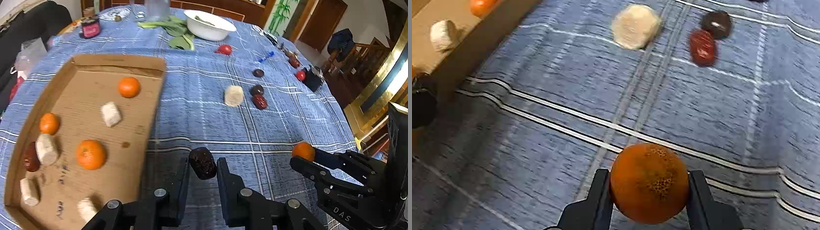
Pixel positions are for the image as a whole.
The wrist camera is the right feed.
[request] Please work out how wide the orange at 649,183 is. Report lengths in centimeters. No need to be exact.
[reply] Something like 3 centimetres.
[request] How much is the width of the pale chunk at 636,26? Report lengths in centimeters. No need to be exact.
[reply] Just about 4 centimetres.
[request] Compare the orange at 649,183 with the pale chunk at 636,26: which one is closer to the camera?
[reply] The orange is closer to the camera.
